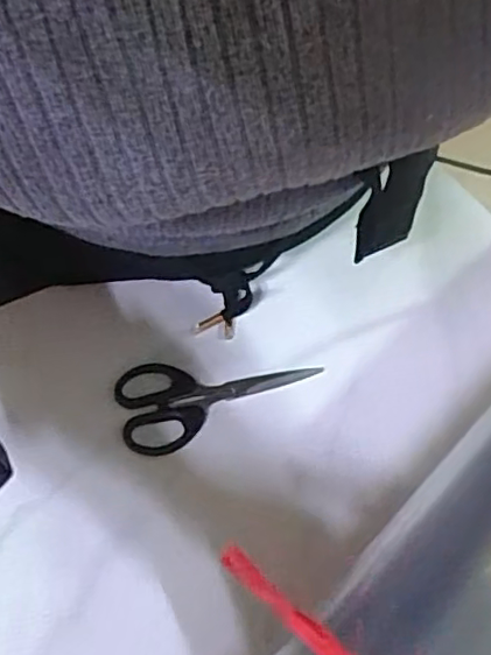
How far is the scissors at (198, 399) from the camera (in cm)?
45.4
